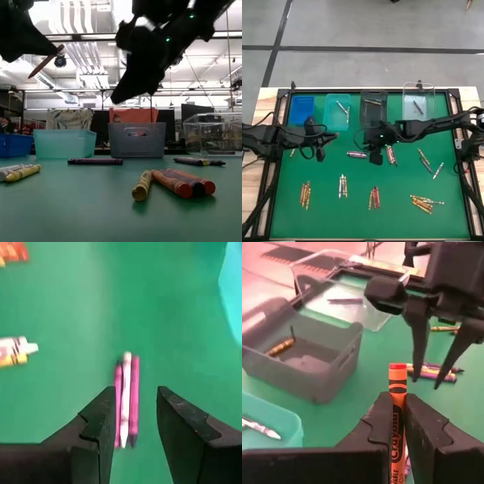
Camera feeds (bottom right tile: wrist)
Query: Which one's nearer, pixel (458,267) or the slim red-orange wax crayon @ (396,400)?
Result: the slim red-orange wax crayon @ (396,400)
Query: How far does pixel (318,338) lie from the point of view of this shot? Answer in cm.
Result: 44.0 centimetres
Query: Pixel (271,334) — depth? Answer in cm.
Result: 44.1 centimetres
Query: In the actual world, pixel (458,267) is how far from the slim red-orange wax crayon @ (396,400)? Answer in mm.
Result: 146 millimetres
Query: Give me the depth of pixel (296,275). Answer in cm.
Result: 52.3 centimetres
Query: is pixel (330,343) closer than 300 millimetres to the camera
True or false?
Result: false
